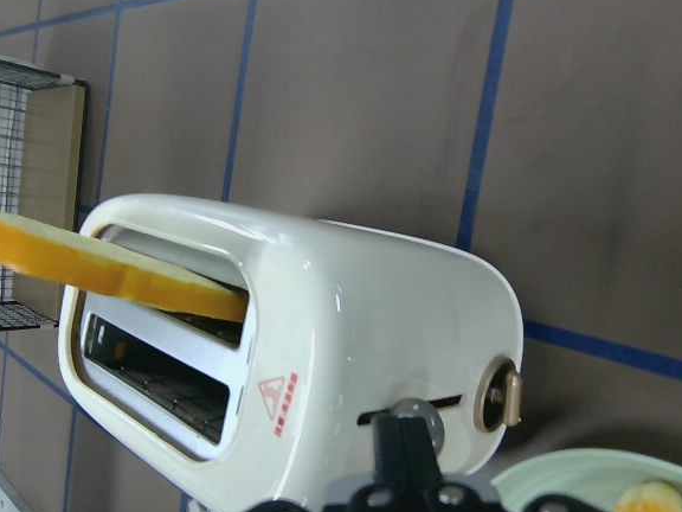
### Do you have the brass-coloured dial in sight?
Yes

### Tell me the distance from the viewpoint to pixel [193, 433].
It's about 24.4 cm away.

